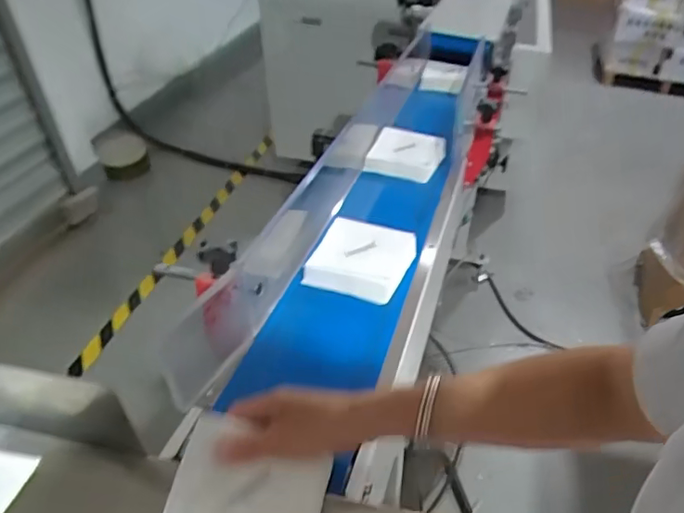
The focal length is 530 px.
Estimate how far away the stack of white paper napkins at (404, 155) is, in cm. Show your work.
Edges: (370, 147), (441, 162)
Physical size ≈ 13.2 cm
Size in pixels = √((441 − 370)² + (162 − 147)²) = 73 px
Distance from the camera = focal length × physical size / size in pixels = 530 × 13.2 / 73 = 95.8 cm
